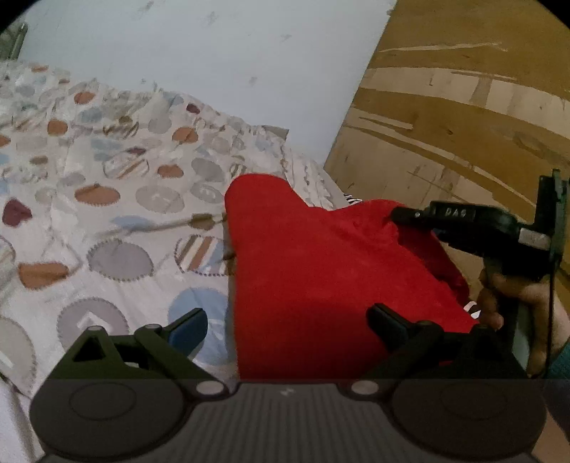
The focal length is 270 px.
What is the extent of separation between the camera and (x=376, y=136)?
118.5 cm

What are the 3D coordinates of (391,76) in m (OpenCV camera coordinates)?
(0.548, -0.902, 1.109)

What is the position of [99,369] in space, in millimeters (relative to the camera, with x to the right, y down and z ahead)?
(-55, 36, 57)

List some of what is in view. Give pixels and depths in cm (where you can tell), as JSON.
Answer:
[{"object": "patterned bedspread", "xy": [107, 213], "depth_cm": 24.3}, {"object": "red garment", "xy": [320, 270]}]

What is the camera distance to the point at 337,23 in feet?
3.750

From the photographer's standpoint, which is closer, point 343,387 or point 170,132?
point 343,387

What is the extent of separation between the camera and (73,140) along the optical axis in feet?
1.126

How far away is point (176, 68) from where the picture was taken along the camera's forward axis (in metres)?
1.096

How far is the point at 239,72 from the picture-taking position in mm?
1208

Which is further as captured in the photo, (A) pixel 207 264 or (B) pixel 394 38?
(B) pixel 394 38

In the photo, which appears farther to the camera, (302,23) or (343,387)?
(302,23)

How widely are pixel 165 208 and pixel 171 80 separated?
1.281 metres

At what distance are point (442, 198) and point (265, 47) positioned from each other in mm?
1208

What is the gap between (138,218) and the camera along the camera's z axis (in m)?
0.262

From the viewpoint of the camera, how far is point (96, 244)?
0.655ft

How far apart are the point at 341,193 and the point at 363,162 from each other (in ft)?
2.155

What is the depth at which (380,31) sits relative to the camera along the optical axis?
1.202 meters

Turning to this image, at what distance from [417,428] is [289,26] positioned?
1677mm
